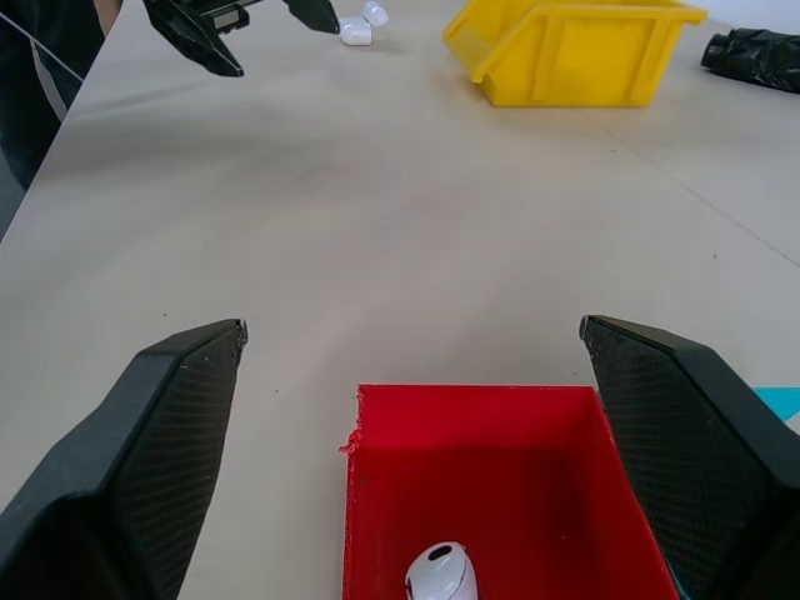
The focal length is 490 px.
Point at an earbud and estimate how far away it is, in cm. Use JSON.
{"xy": [436, 576], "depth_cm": 12.8}
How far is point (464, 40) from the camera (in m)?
0.429
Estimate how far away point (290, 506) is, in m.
0.153
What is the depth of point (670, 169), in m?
0.351
